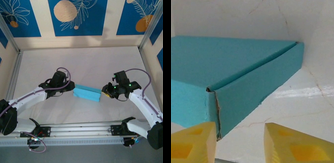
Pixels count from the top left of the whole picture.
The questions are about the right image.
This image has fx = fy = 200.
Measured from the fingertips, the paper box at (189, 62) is 7.7 centimeters away.
